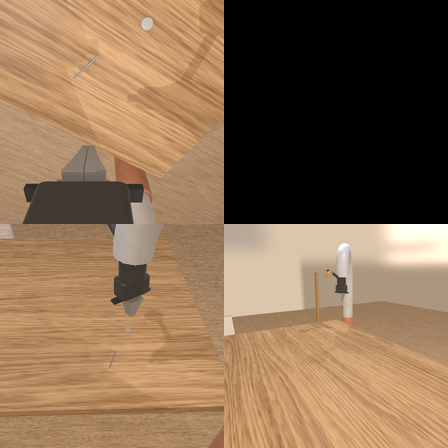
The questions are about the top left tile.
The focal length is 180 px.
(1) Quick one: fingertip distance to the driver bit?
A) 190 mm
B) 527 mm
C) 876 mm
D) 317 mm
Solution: A) 190 mm
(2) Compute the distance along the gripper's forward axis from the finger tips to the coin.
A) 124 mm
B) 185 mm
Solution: B) 185 mm
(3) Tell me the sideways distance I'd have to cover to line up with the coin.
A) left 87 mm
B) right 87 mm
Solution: B) right 87 mm
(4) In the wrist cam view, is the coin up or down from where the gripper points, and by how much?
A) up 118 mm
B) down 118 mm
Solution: A) up 118 mm
